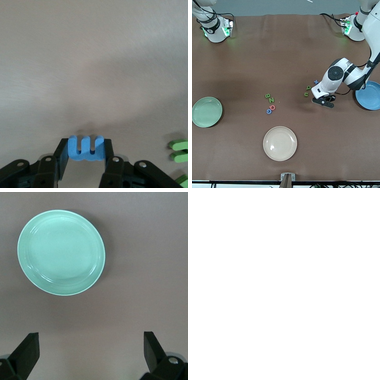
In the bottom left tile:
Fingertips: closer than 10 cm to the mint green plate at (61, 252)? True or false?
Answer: false
